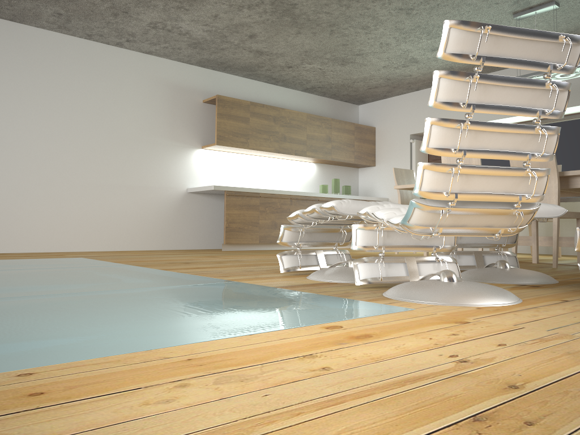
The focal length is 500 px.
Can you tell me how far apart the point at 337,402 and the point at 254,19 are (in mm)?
4967

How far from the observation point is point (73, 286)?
7.60 ft

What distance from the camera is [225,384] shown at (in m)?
0.88

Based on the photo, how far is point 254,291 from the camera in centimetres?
218

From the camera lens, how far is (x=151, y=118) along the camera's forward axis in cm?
629

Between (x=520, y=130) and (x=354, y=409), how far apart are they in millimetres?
1397

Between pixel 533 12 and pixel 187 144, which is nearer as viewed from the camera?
pixel 533 12

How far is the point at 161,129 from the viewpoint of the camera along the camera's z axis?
6.37 metres

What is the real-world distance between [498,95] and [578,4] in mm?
3965

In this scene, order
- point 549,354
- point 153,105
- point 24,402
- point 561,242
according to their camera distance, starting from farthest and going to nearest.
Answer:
point 153,105
point 561,242
point 549,354
point 24,402

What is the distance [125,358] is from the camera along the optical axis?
3.42 feet

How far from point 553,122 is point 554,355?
6.40 metres

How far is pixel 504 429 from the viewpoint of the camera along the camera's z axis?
69 centimetres

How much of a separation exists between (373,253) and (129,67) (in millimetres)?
3717

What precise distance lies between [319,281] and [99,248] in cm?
395

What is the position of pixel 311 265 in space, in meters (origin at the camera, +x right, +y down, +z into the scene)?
(0.13, 0.39, 3.05)

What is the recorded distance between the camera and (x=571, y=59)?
5.83 feet

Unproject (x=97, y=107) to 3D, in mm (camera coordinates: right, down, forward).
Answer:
(-2249, -1105, 5871)

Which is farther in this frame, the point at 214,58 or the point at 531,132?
the point at 214,58

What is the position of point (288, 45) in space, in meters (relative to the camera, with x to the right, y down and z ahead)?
(-0.02, -1.86, 5.94)

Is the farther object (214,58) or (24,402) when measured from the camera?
(214,58)

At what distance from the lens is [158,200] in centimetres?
631

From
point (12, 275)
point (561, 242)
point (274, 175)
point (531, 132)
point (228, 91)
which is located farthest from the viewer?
point (274, 175)
